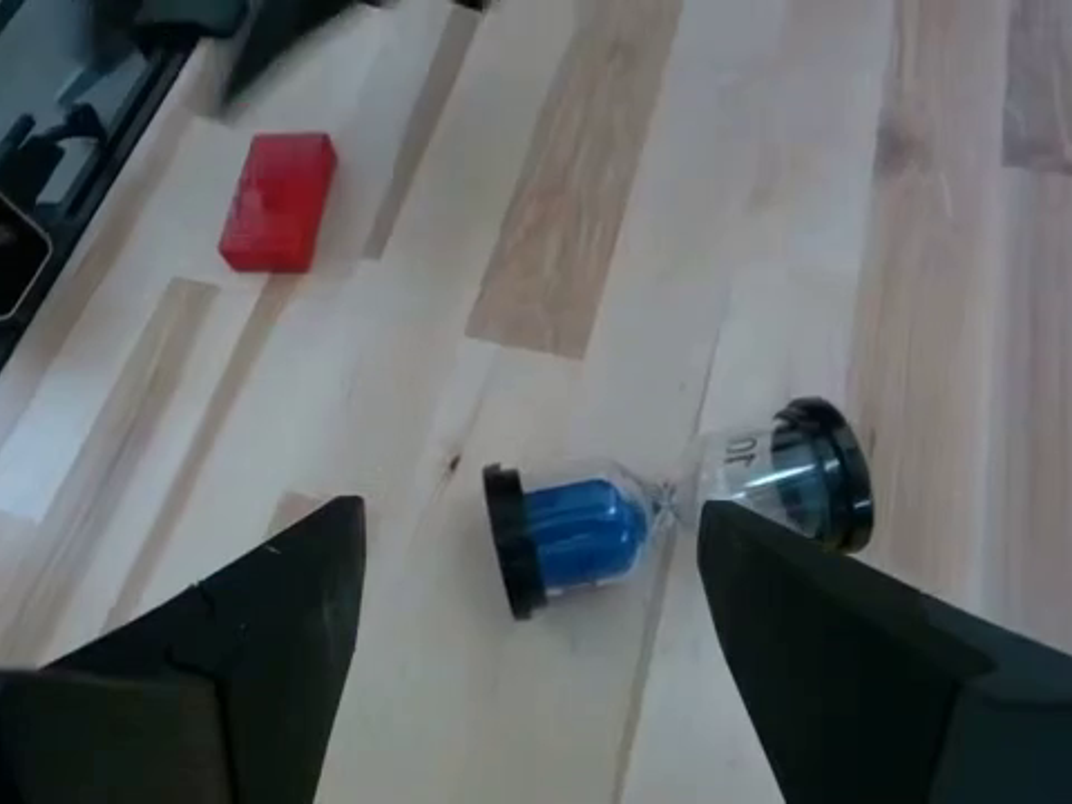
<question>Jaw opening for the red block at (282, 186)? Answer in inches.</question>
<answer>1.4 inches.</answer>
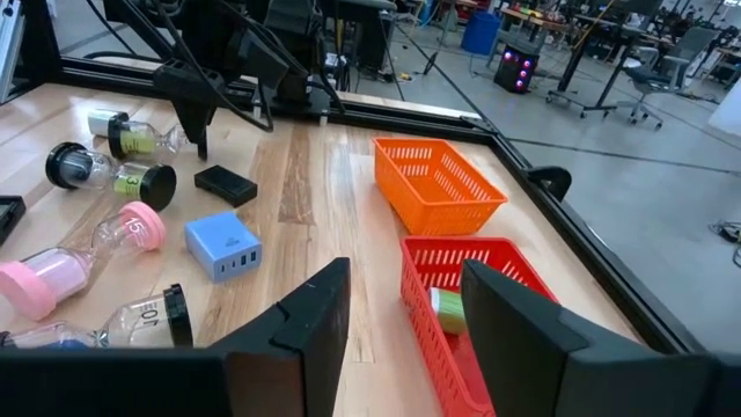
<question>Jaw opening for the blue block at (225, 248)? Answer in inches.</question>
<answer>1.9 inches.</answer>
